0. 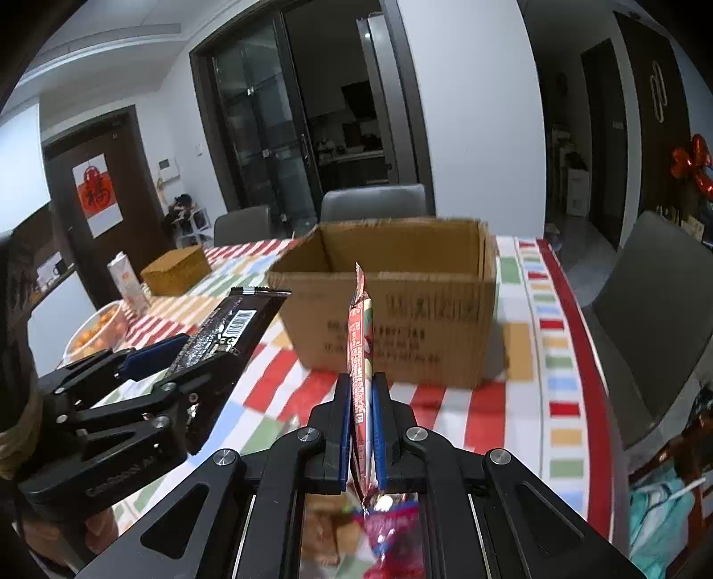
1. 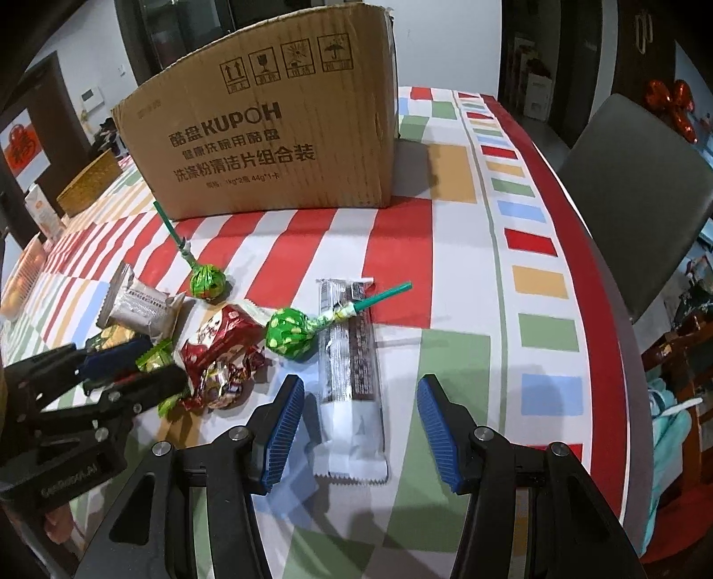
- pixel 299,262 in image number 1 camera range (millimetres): 176
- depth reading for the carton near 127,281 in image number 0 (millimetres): 591
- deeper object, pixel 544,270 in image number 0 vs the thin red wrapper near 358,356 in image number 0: pixel 544,270 in image number 0
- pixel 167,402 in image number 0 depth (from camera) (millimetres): 86
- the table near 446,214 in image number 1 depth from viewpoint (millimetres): 187
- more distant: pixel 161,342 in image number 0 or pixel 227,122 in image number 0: pixel 227,122 in image number 0
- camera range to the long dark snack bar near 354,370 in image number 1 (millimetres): 119
